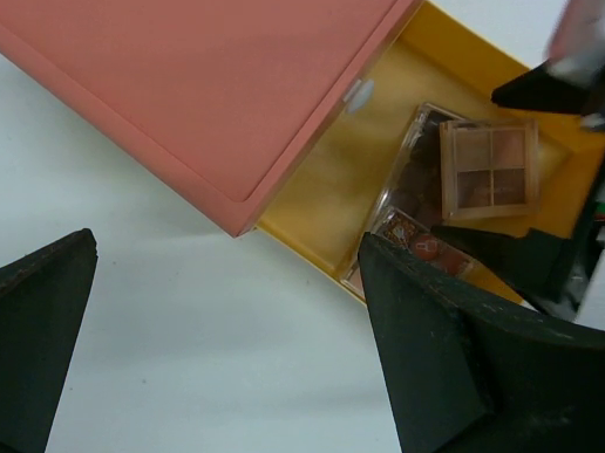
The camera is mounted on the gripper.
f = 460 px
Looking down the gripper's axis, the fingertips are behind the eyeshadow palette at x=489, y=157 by five inches.
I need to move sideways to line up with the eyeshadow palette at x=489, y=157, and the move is seven inches to the right.
